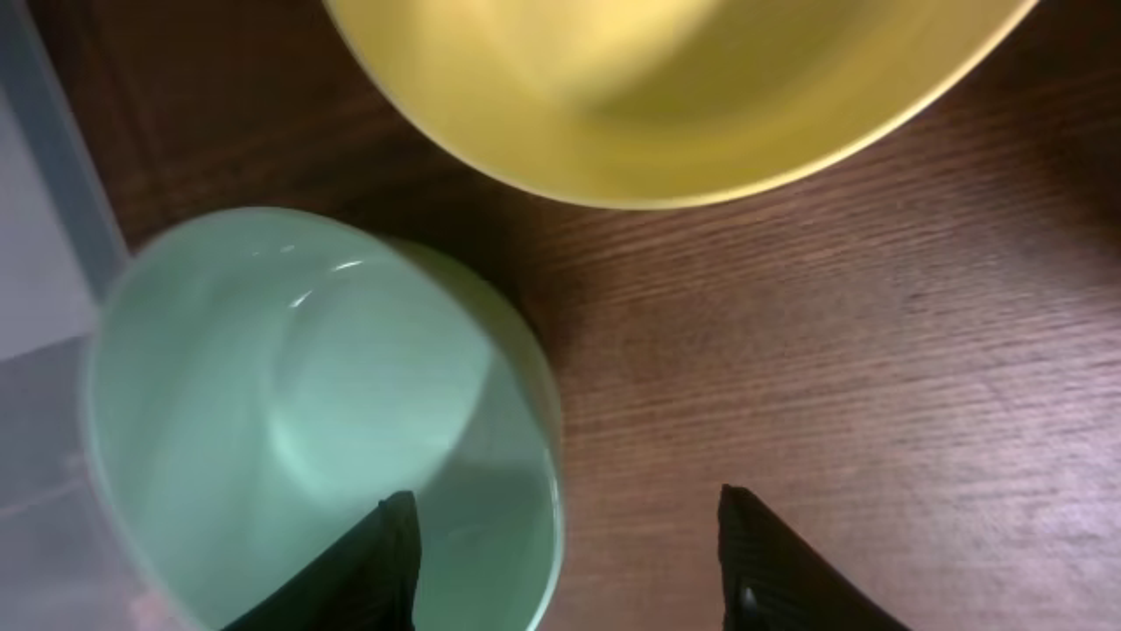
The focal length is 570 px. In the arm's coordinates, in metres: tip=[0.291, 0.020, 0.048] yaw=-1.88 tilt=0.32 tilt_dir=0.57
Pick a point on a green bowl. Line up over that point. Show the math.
Green bowl: pixel (317, 370)
Spot straight below the gripper: (612, 397)
Error right in the image: about -0.085 m
Error up in the image: about 0.002 m
Image right, in the arm's axes = (cos(yaw), sin(yaw)) = (cos(-1.88), sin(-1.88)) = (-0.304, -0.953)
Image up, in the arm's axes = (-sin(yaw), cos(yaw)) = (0.953, -0.304)
Move = error right * image right + error up * image up = -0.085 * (-0.304, -0.953) + 0.002 * (0.953, -0.304) = (0.028, 0.080) m
New position = tip + move = (0.291, 0.020) + (0.028, 0.080) = (0.319, 0.100) m
Distance to move = sqrt(0.028^2 + 0.080^2) = 0.085 m
Lined up already (within 0.02 m)? 0.085 >= 0.02, so no
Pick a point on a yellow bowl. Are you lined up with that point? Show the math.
Yellow bowl: pixel (624, 104)
Spot straight below the gripper: (612, 397)
Error right in the image: about 0.002 m
Error up in the image: about 0.074 m
Image right, in the arm's axes = (cos(yaw), sin(yaw)) = (cos(-1.88), sin(-1.88)) = (-0.304, -0.953)
Image up, in the arm's axes = (-sin(yaw), cos(yaw)) = (0.953, -0.304)
Move = error right * image right + error up * image up = 0.002 * (-0.304, -0.953) + 0.074 * (0.953, -0.304) = (0.070, -0.024) m
New position = tip + move = (0.291, 0.020) + (0.070, -0.024) = (0.361, -0.004) m
Distance to move = sqrt(0.070^2 + (-0.024)^2) = 0.074 m
Lined up (within 0.02 m)? 0.074 >= 0.02, so no
